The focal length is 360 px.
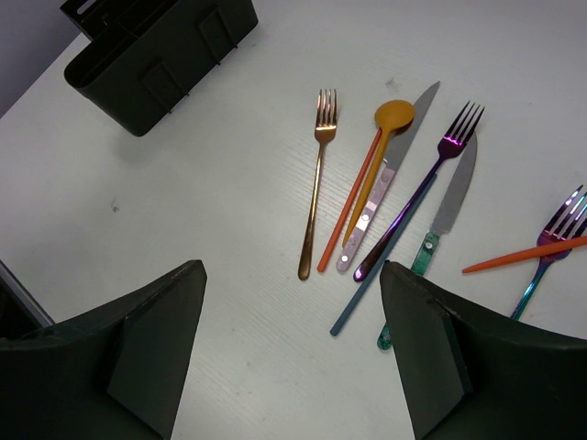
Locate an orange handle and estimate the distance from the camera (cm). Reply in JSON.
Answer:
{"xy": [523, 256], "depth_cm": 31.1}

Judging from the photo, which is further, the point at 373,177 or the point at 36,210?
the point at 36,210

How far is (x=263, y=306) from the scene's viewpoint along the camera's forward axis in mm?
354

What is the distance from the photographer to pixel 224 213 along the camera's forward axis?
39.9 centimetres

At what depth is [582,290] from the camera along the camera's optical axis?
298 millimetres

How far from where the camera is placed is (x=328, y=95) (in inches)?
16.25

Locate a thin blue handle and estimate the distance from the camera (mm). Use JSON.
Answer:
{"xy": [351, 309], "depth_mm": 332}

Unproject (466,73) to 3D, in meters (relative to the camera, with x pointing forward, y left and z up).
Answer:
(0.390, -0.192, 0.158)

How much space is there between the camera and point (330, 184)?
381 millimetres

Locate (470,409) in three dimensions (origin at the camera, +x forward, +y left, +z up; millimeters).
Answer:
(73, -37, -39)

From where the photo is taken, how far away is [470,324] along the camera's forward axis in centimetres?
7.8

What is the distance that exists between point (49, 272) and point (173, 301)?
1.313 ft

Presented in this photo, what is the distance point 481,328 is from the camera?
0.249ft

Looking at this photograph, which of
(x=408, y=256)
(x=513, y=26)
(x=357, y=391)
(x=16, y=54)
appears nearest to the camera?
(x=357, y=391)

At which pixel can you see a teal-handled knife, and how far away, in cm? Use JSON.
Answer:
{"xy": [447, 206], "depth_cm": 34.5}

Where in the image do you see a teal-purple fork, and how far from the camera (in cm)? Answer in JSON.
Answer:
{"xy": [552, 234], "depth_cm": 31.5}

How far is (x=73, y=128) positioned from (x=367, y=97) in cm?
39.8

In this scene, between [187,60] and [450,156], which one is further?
[187,60]

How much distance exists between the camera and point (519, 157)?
13.63 inches

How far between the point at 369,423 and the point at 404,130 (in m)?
0.283

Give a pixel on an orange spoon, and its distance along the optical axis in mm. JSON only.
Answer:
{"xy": [381, 150], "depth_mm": 375}

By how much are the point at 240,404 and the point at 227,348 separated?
0.051 meters

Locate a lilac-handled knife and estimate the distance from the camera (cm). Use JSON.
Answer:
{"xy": [390, 179], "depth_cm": 36.3}
